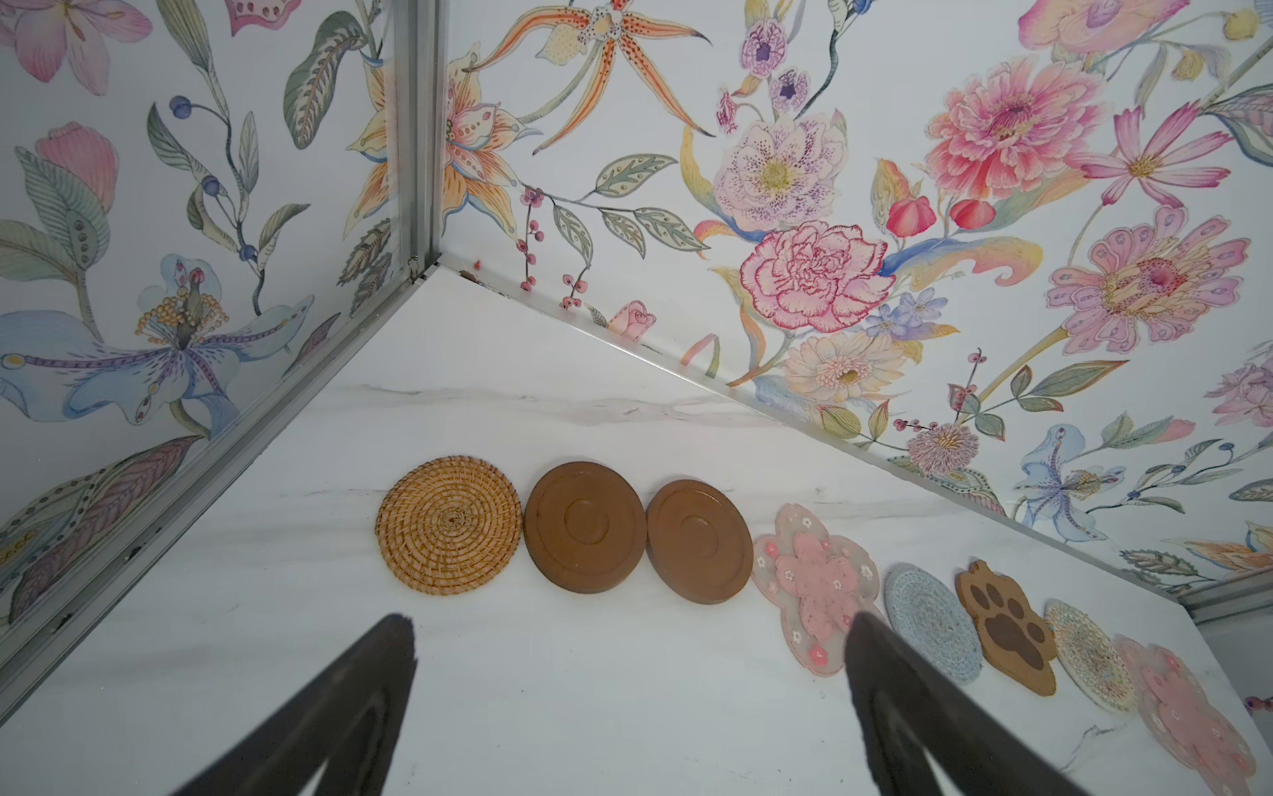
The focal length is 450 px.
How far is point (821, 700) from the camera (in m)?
0.374
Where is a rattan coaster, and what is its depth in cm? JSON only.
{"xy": [448, 521], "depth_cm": 35.5}
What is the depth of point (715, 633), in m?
0.377
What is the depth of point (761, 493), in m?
0.490
